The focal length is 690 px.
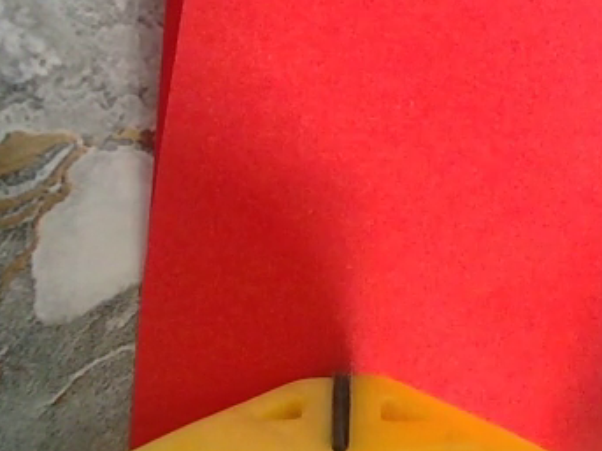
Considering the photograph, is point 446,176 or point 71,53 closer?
point 71,53

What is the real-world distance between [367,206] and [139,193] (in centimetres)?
3.0

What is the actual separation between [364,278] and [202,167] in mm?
28

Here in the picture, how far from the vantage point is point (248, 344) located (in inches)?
3.40

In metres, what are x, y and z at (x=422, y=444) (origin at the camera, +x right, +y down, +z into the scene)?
(0.013, 0.023, 0.073)

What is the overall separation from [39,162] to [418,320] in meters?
0.057

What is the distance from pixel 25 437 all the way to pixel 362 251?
0.146 feet

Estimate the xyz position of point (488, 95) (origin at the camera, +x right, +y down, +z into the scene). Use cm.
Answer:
(2.6, -1.8, 9.5)

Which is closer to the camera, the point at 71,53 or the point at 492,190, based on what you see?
the point at 71,53

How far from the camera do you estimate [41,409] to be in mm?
76

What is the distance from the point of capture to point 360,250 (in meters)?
0.091

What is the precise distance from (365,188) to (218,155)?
0.021 metres

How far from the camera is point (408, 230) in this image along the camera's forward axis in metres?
0.094

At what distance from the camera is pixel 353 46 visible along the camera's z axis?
0.268 feet

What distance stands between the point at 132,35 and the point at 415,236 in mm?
47

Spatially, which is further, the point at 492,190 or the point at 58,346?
the point at 492,190

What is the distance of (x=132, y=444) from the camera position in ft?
0.270

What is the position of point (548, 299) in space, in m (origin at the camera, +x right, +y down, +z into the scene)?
(0.041, 0.012, 0.114)

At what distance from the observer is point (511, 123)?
0.098m

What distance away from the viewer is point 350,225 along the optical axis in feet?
0.292

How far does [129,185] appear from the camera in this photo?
7.3cm
